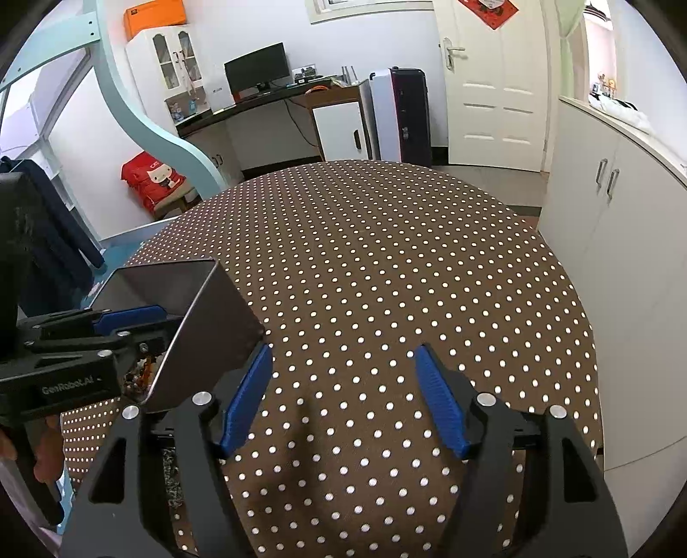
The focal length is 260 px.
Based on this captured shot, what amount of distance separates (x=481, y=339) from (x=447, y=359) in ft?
0.089

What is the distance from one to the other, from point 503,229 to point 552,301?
0.088m

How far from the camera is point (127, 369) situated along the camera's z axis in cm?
9.3

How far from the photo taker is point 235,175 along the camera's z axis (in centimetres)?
220.7

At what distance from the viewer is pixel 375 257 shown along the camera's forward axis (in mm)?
219

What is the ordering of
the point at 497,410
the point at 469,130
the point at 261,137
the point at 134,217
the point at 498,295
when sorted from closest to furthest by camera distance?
the point at 497,410 → the point at 498,295 → the point at 134,217 → the point at 469,130 → the point at 261,137

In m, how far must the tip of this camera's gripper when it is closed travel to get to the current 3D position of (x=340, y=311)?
0.060

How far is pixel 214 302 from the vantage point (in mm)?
134

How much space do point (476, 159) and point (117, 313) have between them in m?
2.219

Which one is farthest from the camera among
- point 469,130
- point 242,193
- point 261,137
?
point 261,137

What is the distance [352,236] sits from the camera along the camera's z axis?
0.801 ft

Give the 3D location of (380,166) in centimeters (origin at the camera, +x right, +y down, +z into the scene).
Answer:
(5.2, -15.7, 34.3)

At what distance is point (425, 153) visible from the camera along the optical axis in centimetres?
148.8

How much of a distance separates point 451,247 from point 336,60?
1.968 m

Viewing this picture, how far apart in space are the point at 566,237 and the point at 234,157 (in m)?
2.548

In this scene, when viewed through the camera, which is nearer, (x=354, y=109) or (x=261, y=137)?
(x=354, y=109)

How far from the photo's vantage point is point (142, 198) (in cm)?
133.7

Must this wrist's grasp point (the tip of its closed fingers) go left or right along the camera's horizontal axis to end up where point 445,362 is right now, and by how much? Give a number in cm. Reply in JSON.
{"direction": "right", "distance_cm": 6.0}

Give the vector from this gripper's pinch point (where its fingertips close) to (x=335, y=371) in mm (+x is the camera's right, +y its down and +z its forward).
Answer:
(-6, 20, 28)

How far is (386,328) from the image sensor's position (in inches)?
6.71

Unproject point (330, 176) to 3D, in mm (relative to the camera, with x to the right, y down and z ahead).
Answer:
(-18, -144, 350)

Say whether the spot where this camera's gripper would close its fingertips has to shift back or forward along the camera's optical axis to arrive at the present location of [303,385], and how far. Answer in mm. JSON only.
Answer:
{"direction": "forward", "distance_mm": 24}

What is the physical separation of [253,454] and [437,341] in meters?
0.133

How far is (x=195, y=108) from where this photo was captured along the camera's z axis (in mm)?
1560

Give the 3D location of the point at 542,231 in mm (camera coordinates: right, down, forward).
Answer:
(966, -235, 1003)

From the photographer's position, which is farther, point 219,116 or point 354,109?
point 219,116
